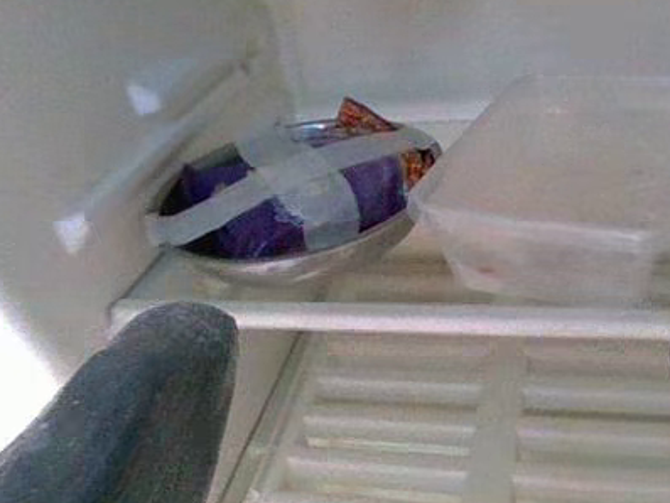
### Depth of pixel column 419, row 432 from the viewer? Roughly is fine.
It's roughly 43 cm from the lens.

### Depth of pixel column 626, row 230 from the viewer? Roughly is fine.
It's roughly 27 cm from the lens.

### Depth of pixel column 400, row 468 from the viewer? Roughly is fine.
It's roughly 41 cm from the lens.

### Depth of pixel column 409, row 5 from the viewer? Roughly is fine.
It's roughly 48 cm from the lens.

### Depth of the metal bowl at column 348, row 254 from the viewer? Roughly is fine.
It's roughly 31 cm from the lens.

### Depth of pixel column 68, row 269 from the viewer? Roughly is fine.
It's roughly 33 cm from the lens.

